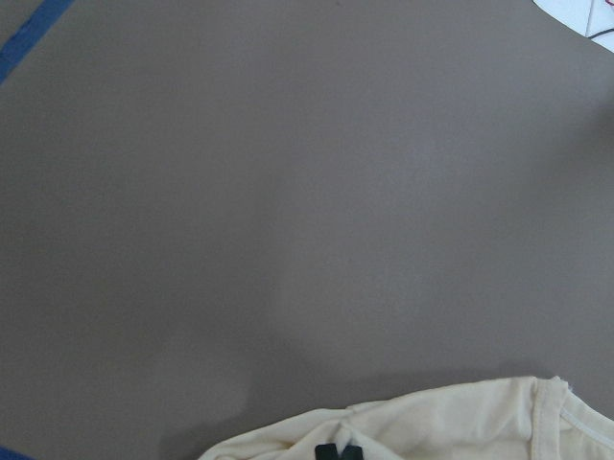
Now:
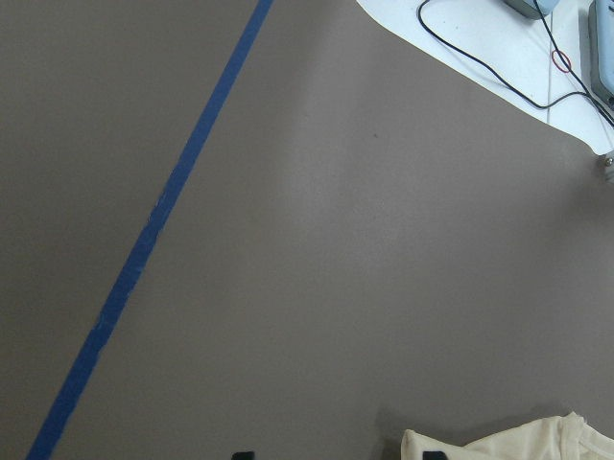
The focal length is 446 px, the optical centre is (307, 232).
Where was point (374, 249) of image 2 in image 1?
[316, 139]
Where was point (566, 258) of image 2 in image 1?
[577, 192]
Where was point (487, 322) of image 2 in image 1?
[457, 250]
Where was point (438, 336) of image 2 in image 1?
[386, 257]
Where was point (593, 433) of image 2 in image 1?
[580, 406]
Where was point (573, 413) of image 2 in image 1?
[556, 377]
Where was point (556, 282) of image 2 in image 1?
[559, 218]
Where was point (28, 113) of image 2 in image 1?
out of view
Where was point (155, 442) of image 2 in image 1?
out of view
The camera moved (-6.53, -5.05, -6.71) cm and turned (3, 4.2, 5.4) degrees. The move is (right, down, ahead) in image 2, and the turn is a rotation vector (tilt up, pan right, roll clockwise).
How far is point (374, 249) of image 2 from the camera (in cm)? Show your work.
In image 1: (316, 139)
Lens distortion: small
With the camera's turn undone = (316, 139) rotated by (-3, -4.2, -5.4) degrees = (276, 164)
Disparity in x = 276 - 374 = -98 px
Pixels from centre = 276 - 307 = -31 px
Depth = (focal length × move right - pixels from centre × move ahead) / disparity = (446 × (-6.53) - (-31) × (-6.71)) / (-98) = (-2912.38 - 208.01) / (-98) = -3120.39 / (-98) = 31.8 cm
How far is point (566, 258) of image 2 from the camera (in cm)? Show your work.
In image 1: (577, 192)
Lens distortion: small
With the camera's turn undone = (577, 192) rotated by (-3, -4.2, -5.4) degrees = (529, 194)
Disparity in y = 194 - 258 = -64 px
Pixels from centre = 194 - 232 = -38 px
Depth = (focal length × move down - pixels from centre × move ahead) / disparity = (446 × (-5.05) - (-38) × (-6.71)) / (-64) = (-2252.3 - 254.98) / (-64) = -2507.28 / (-64) = 39.2 cm
